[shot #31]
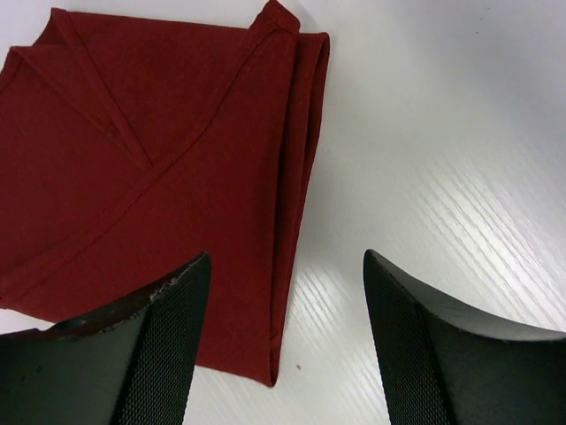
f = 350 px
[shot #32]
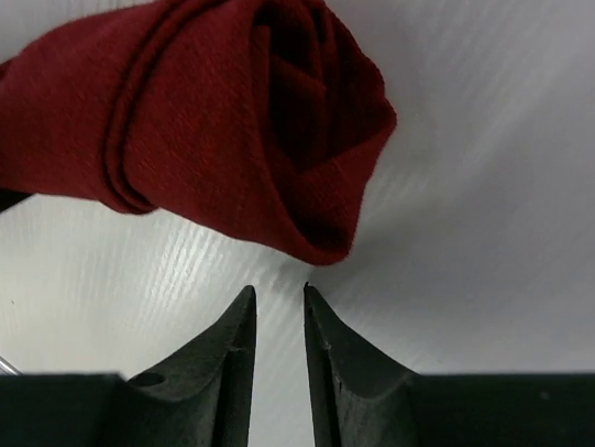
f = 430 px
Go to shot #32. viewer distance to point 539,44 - 4 in
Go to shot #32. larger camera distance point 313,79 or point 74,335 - point 74,335
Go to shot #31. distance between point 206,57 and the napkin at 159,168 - 3 in
